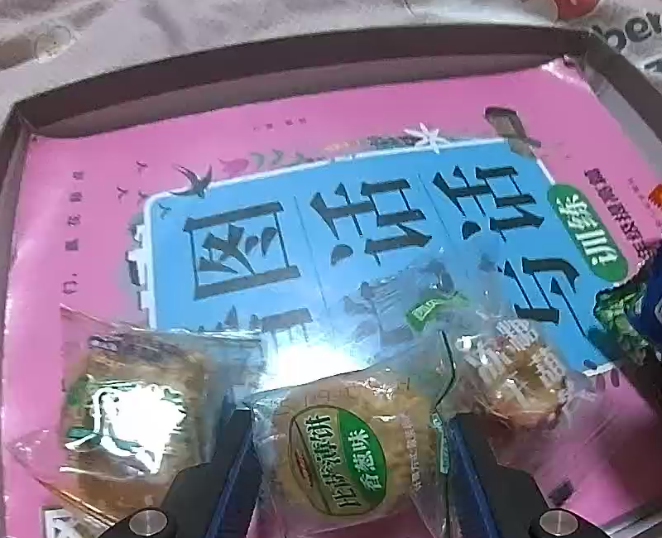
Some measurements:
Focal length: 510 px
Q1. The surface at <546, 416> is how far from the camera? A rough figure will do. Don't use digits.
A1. Twelve centimetres

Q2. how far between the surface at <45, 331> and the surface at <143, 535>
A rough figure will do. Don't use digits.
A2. Twelve centimetres

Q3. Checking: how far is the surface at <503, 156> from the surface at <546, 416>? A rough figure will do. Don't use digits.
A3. Thirteen centimetres

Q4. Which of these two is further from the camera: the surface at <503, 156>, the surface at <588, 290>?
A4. The surface at <503, 156>

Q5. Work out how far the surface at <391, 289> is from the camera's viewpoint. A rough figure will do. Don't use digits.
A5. Seventeen centimetres

